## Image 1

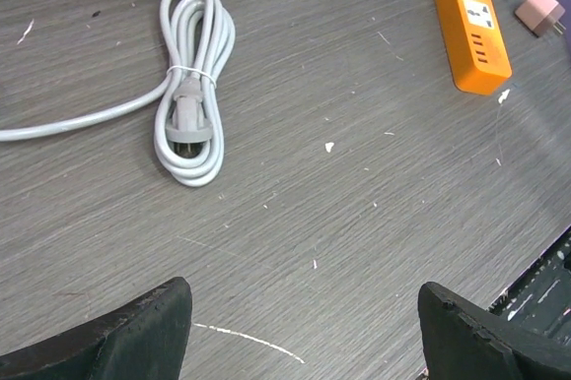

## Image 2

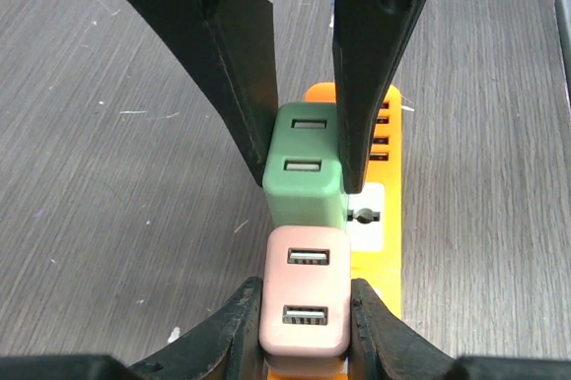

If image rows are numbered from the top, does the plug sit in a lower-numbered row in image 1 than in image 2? Yes.
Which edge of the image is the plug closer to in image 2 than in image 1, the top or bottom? Bottom.
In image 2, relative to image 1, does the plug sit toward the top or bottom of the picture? Bottom.
